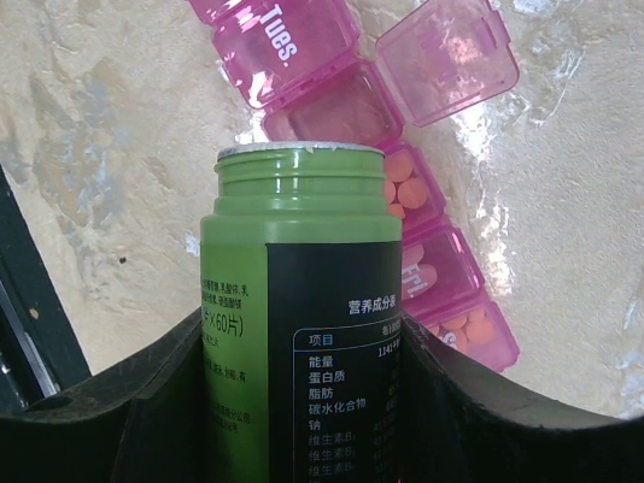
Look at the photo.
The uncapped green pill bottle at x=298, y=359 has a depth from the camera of 9 centimetres.
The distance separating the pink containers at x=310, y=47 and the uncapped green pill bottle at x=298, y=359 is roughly 9 centimetres.
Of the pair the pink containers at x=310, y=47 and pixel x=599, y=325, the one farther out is pixel x=599, y=325.
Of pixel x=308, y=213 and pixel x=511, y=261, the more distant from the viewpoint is pixel x=511, y=261.
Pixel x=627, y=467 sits 4 centimetres from the camera.
